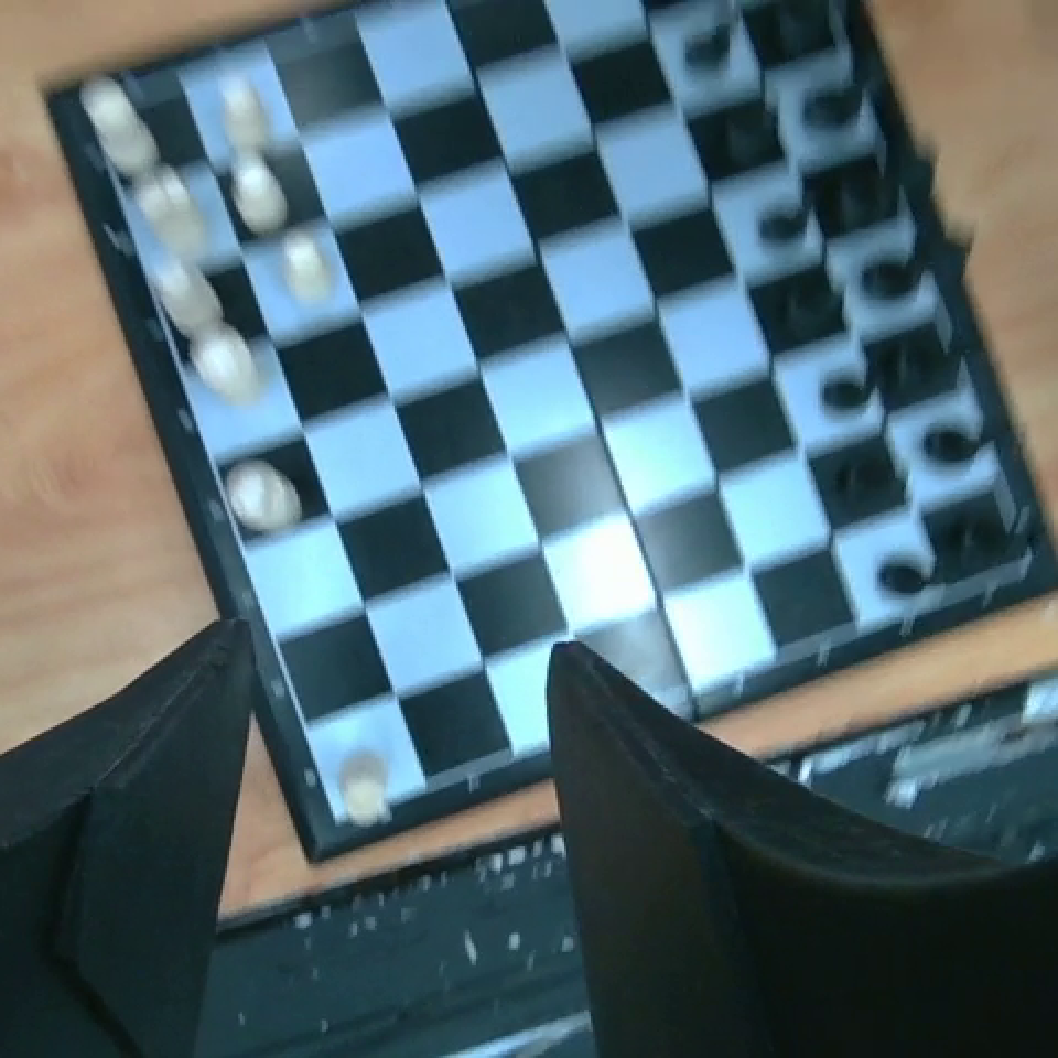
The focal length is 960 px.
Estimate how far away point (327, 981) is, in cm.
33.5
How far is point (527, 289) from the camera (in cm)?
32.6
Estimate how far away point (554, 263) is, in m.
0.326
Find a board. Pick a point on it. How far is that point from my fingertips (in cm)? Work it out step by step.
Where the fingertips would meet: at (395, 657), depth ≈ 14.9 cm
Board: at (633, 419), depth ≈ 32.6 cm
Forward = object depth - fingertip depth = 32.6 - 14.9 = 17.7 cm
Right of the fingertips ≈ 8.1 cm
Down from the fingertips ≈ -5.9 cm
Straight-line distance = sqrt(forward^2 + right^2 + down^2) = sqrt(17.7^2 + 8.1^2 + (-5.9)^2) = 20.3 cm
